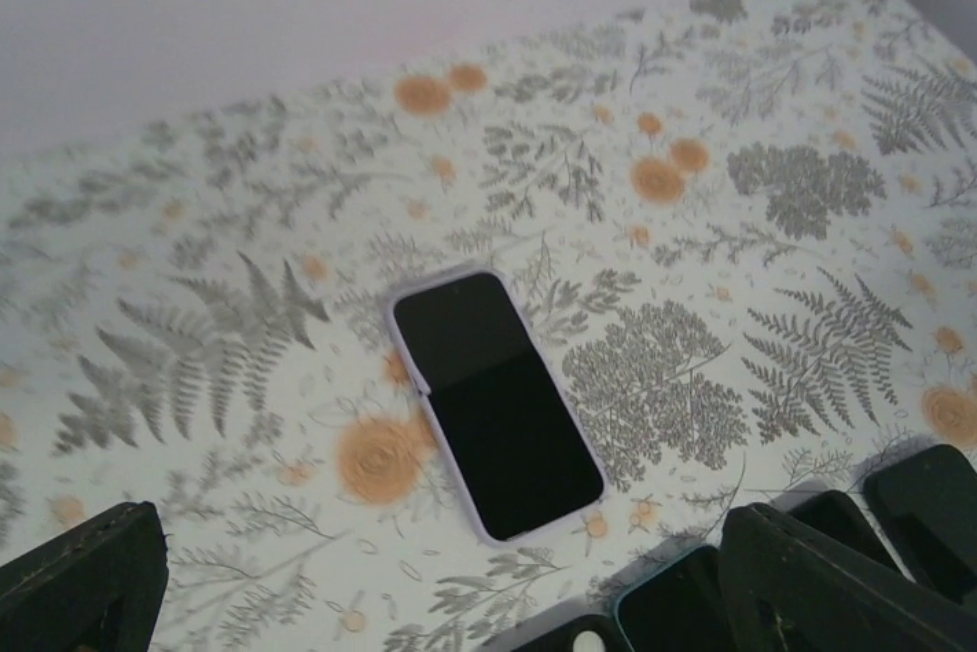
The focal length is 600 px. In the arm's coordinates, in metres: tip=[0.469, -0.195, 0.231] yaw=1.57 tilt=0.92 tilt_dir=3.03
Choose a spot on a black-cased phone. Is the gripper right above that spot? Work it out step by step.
Black-cased phone: at (933, 506)
Where the gripper would land: (381, 596)
Gap right in the picture ≈ 0.312 m
Gap up in the picture ≈ 0.046 m
Picture right, in the arm's axes = (cos(yaw), sin(yaw)) = (cos(1.57), sin(1.57)) = (0.001, 1.000)
Picture up, in the arm's axes = (-sin(yaw), cos(yaw)) = (-1.000, 0.001)
Move = gap right × picture right + gap up × picture up = 0.312 × (0.001, 1.000) + 0.046 × (-1.000, 0.001) = (-0.046, 0.312) m
Target = tip + move = (0.469, -0.195) + (-0.046, 0.312) = (0.423, 0.117) m
Length of the move = √((-0.046)² + 0.312²) = 0.315 m
Lined up (within 0.02 m)? 0.315 ≥ 0.02, so no
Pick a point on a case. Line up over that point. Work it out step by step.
Case: at (465, 270)
Where the gripper would land: (381, 596)
Gap right in the picture ≈ 0.045 m
Gap up in the picture ≈ 0.186 m
Picture right, in the arm's axes = (cos(yaw), sin(yaw)) = (cos(1.57), sin(1.57)) = (0.001, 1.000)
Picture up, in the arm's axes = (-sin(yaw), cos(yaw)) = (-1.000, 0.001)
Move = gap right × picture right + gap up × picture up = 0.045 × (0.001, 1.000) + 0.186 × (-1.000, 0.001) = (-0.186, 0.045) m
Target = tip + move = (0.469, -0.195) + (-0.186, 0.045) = (0.283, -0.150) m
Length of the move = √((-0.186)² + 0.045²) = 0.191 m
Lined up before moving (within 0.02 m)? 0.191 ≥ 0.02, so no
